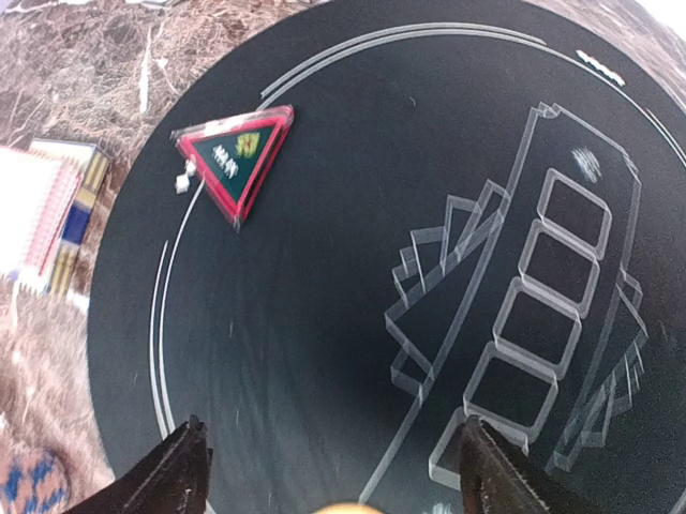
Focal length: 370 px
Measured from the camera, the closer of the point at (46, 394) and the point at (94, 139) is the point at (46, 394).
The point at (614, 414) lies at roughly 153 mm from the camera.
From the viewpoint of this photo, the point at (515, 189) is 180 mm away.
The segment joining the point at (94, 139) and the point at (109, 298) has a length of 109 mm.
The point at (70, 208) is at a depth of 169 mm.
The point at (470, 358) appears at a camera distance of 164 mm.
